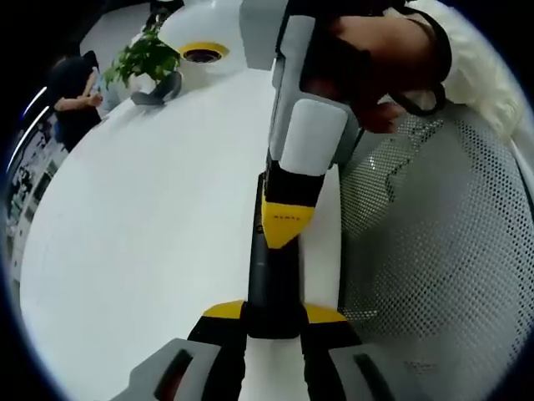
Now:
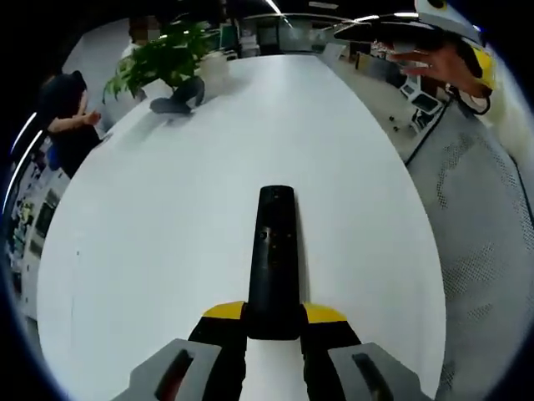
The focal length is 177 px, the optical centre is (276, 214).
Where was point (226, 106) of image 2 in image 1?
[192, 100]
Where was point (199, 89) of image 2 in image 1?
[176, 83]
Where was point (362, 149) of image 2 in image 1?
hidden
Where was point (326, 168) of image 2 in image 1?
[231, 154]
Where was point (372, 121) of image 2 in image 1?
hidden
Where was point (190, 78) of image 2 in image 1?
[171, 73]
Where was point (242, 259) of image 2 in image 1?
[132, 224]
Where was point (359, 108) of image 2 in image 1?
hidden
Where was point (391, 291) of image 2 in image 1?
[240, 294]
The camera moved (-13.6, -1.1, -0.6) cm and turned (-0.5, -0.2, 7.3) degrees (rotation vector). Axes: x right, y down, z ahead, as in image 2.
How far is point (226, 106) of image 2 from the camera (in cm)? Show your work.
Match in image 1: (192, 100)
Lens distortion: too large to triangulate
Estimated depth ≈ 36.2 cm
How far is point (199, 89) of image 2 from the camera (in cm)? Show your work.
Match in image 1: (176, 83)
Lens distortion: too large to triangulate
Estimated depth ≈ 36.8 cm
